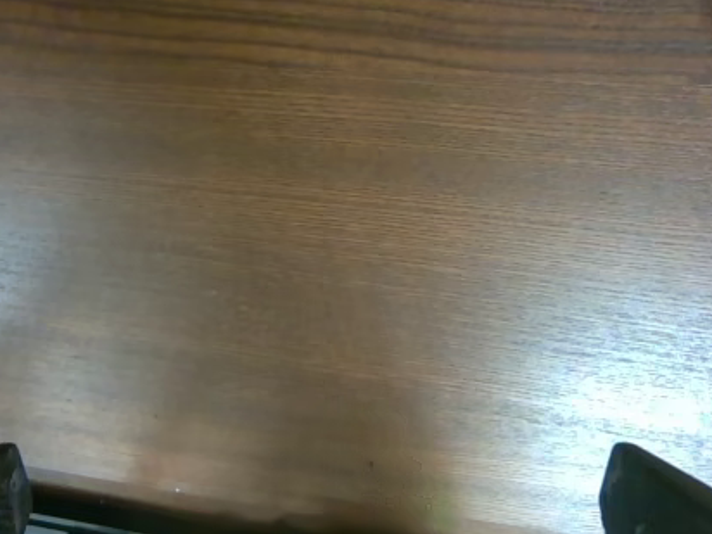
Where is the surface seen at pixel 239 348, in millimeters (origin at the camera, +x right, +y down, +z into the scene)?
(-73, 50, 345)

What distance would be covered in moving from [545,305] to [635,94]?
0.113 metres

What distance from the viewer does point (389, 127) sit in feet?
0.933

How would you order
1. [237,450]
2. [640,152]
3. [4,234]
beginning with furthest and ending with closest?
[237,450] > [4,234] > [640,152]

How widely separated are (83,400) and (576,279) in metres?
0.325

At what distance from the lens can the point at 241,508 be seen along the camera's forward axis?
1.298 ft

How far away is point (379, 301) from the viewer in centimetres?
32.1

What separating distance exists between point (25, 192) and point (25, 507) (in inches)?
11.23

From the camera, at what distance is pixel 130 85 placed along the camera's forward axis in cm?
29.1

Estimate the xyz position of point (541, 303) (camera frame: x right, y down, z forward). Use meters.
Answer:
(0.100, 0.020, 0.310)

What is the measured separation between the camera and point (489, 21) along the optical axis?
0.858ft

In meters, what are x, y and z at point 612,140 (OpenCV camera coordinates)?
(0.122, -0.060, 0.275)

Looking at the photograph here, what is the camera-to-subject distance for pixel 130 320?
0.348 metres

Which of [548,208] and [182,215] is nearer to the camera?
[548,208]

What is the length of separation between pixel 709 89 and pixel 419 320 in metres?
0.177

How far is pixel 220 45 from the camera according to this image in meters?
0.279

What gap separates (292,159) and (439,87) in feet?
0.272

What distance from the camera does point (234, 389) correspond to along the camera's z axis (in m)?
0.357

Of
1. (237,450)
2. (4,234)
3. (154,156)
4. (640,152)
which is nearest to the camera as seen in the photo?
(640,152)

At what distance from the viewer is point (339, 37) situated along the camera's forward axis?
0.271 meters

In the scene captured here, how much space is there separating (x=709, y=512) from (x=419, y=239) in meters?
0.237

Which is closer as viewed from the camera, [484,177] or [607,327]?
[484,177]

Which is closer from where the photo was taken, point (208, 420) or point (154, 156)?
point (154, 156)
